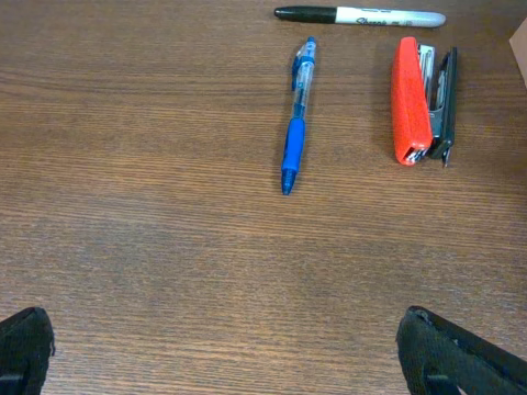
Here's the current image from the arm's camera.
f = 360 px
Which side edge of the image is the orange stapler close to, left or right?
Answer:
right
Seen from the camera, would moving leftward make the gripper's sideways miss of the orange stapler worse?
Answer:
yes
